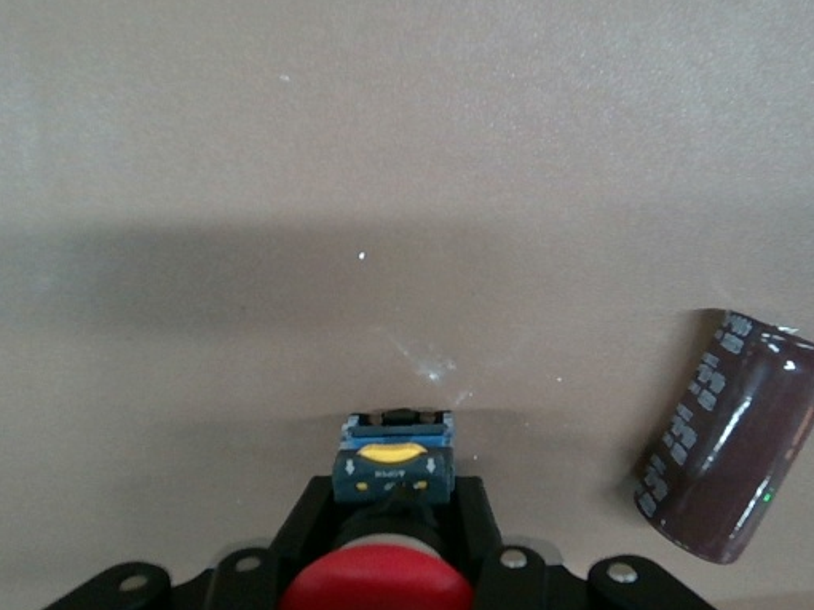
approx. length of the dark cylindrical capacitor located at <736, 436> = 6 cm
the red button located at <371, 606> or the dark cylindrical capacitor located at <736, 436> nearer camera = the red button
